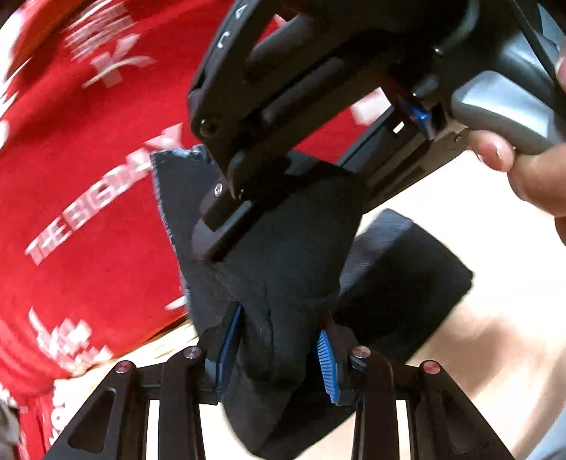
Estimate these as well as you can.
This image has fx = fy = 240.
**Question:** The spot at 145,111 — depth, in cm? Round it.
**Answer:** Its depth is about 24 centimetres.

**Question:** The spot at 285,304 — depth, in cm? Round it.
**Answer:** Its depth is about 10 centimetres.

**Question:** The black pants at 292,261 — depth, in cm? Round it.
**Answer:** Its depth is about 9 centimetres.

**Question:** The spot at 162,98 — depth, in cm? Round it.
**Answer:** Its depth is about 24 centimetres.

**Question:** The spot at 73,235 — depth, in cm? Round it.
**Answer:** Its depth is about 23 centimetres.

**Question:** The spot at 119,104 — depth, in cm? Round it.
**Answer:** Its depth is about 22 centimetres.

